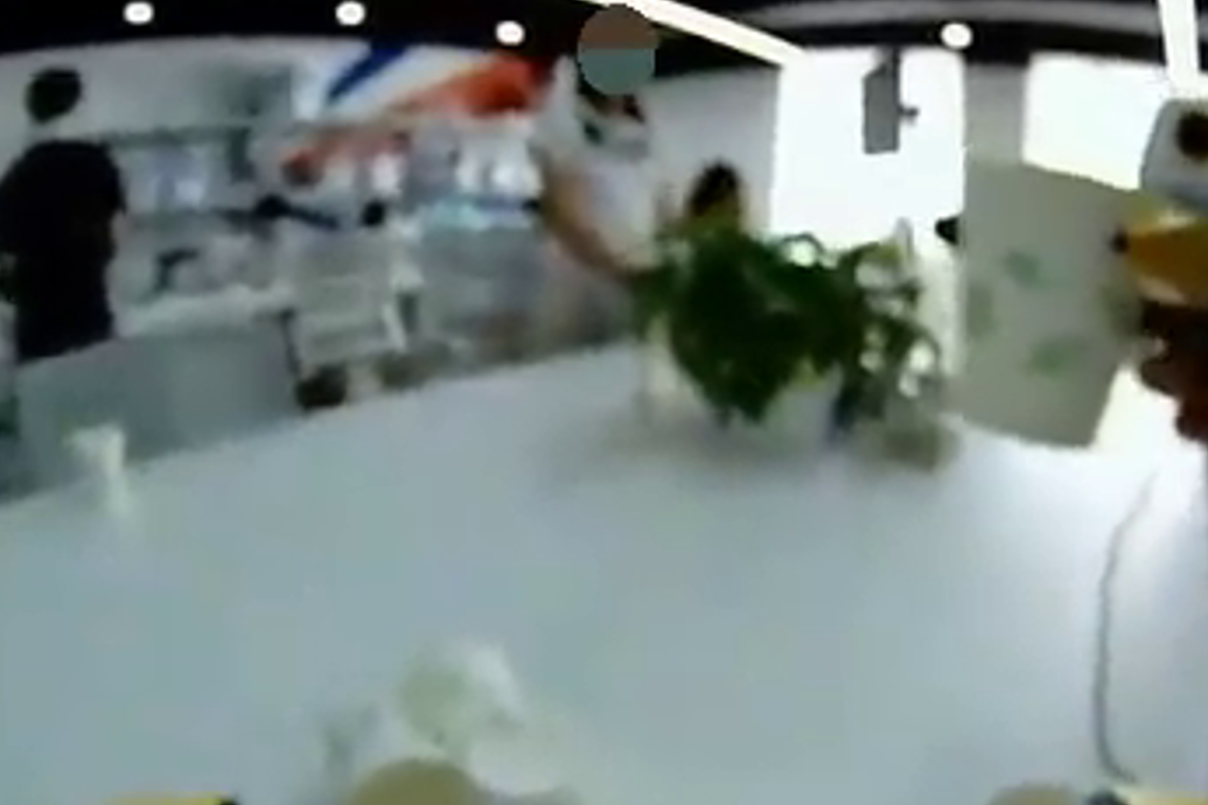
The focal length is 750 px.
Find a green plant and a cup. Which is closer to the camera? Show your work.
Green plant: pixel (761, 313), depth ≈ 80.0 cm
Cup: pixel (1048, 295), depth ≈ 18.1 cm
Depths: 18.1 < 80.0
Answer: cup
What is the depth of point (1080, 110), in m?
4.160
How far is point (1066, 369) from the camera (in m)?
0.189
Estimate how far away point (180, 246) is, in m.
3.953
